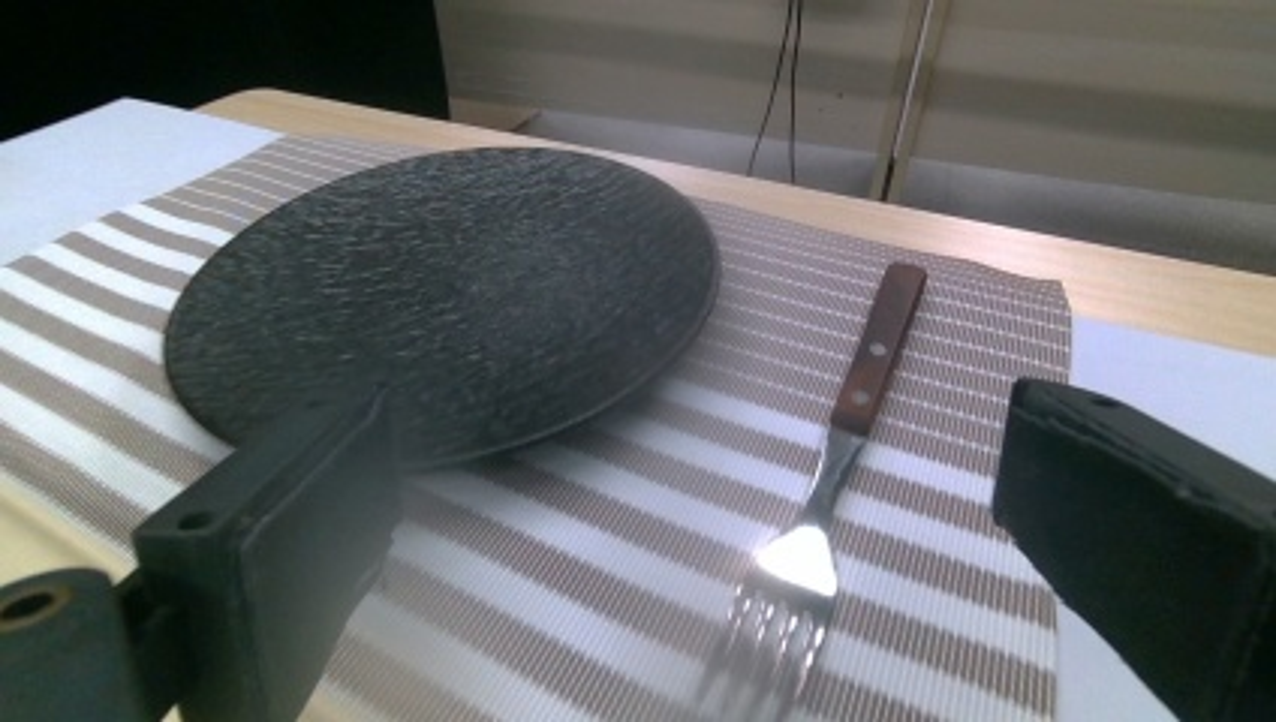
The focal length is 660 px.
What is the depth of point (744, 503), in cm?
19.3
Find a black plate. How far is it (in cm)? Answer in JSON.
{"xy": [489, 278], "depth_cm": 27.4}
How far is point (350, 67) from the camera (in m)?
1.023
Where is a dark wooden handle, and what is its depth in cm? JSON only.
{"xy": [862, 395], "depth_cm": 21.7}
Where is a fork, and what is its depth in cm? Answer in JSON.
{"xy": [768, 642], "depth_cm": 16.2}
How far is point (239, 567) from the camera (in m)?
0.057
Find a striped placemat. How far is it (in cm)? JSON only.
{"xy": [543, 615], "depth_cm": 16.9}
